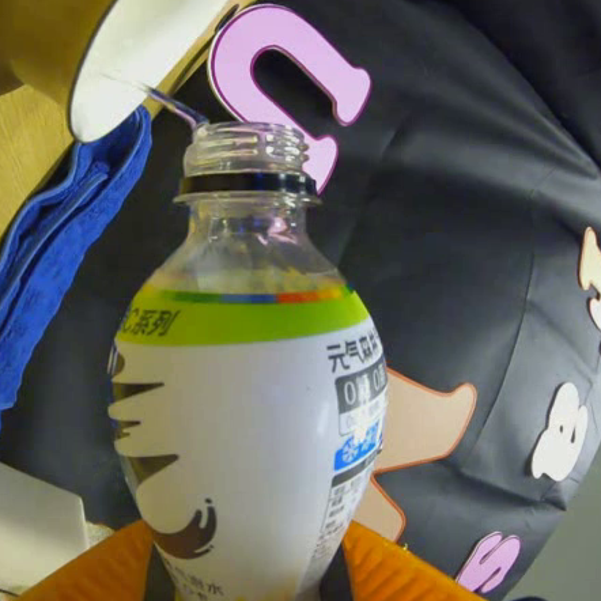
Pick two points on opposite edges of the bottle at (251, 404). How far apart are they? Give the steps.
Real size ≈ 5.3 cm
Opposite edges: (110, 404), (384, 404)
Size in the image = 384 − 110 = 274 px
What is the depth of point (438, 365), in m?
0.688
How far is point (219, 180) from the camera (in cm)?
8.1
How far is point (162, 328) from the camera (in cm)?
7.5
